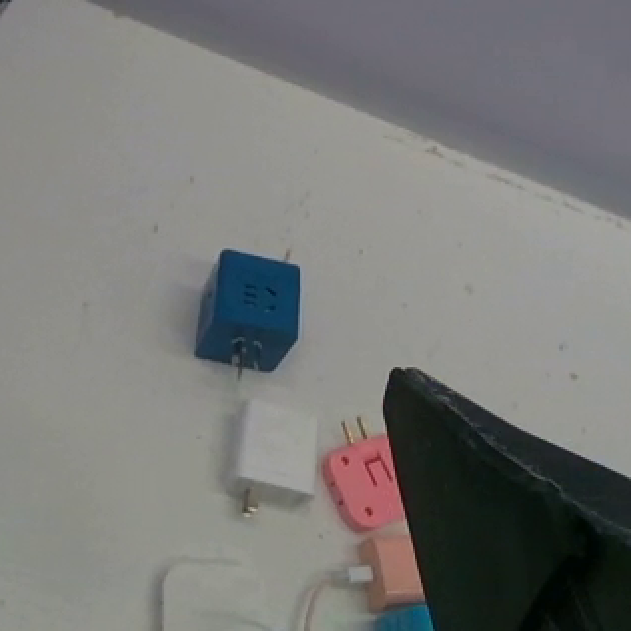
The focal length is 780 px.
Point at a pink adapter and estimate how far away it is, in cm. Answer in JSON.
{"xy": [360, 476], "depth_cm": 52.1}
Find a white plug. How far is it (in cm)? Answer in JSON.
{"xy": [276, 452], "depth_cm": 49.9}
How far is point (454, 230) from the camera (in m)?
0.691
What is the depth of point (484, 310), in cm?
64.8
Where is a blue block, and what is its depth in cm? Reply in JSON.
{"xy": [250, 308], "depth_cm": 52.2}
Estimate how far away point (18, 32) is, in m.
0.695
